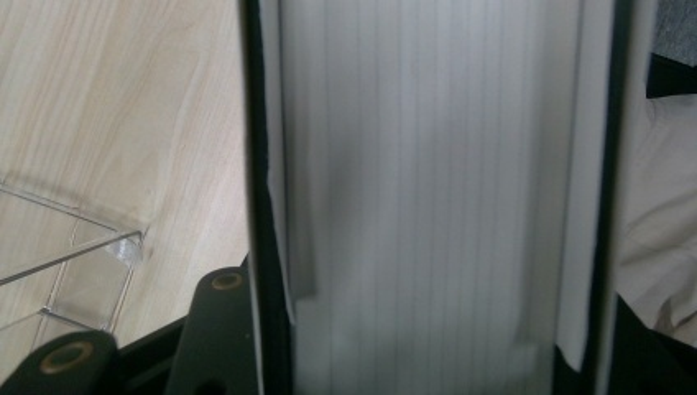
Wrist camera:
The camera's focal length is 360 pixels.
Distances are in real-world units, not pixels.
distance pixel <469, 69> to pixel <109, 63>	26.5 centimeters.
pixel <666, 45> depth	89.5 centimeters.
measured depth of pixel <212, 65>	23.8 centimeters.
